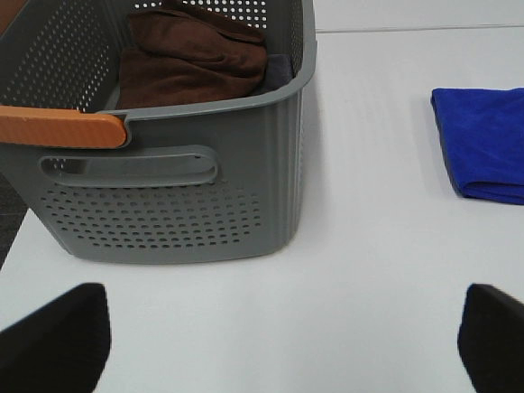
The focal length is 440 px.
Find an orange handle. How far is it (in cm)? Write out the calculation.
Location: (59, 126)
Opposite edges: (63, 147), (65, 109)
Apparent span = √((65 − 63)² + (147 − 109)²) = 38 px
Real span ≈ 2.3 cm
Depth = focal length × real span / apparent span = 440 × 2.3 / 38 = 26.6 cm
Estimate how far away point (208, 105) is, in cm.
26.6
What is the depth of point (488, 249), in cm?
41.6
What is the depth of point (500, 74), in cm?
59.0
